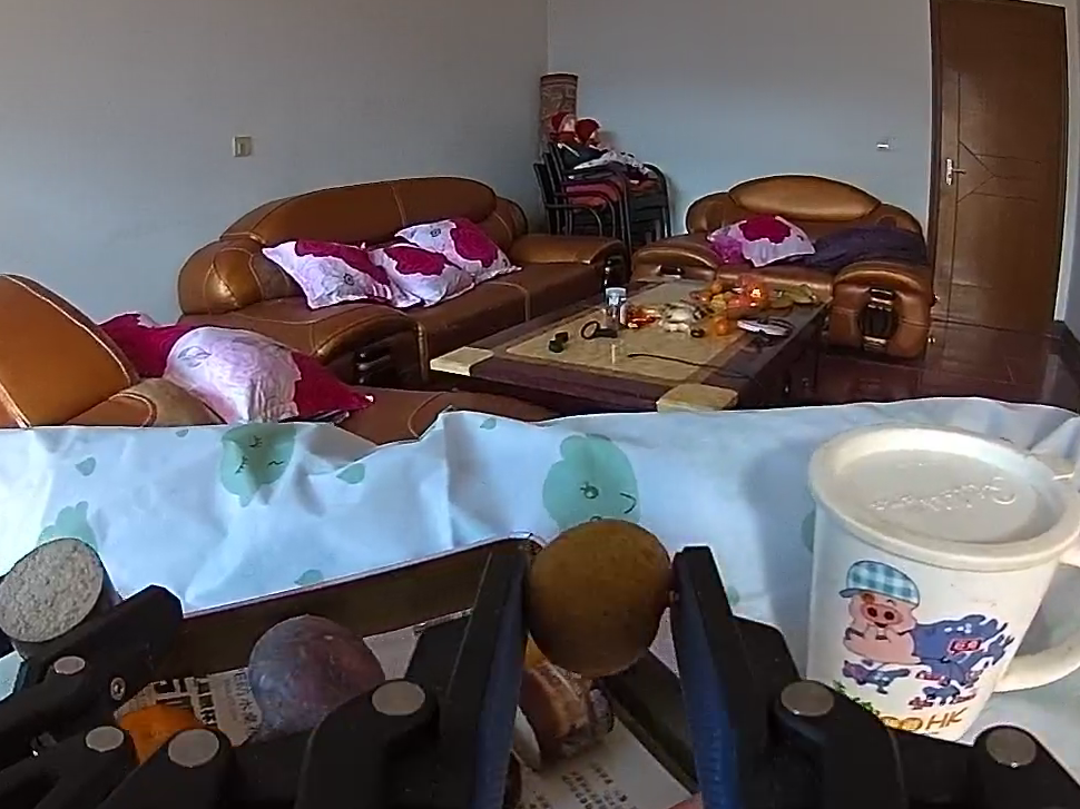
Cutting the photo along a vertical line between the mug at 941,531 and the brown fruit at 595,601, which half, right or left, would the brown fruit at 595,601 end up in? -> Left.
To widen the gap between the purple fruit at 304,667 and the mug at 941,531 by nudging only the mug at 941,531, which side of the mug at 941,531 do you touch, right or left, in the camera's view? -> Left.
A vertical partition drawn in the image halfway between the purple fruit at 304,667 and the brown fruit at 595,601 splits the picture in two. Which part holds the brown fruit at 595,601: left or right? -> Right.
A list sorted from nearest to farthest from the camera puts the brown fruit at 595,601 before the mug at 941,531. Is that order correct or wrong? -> Correct.
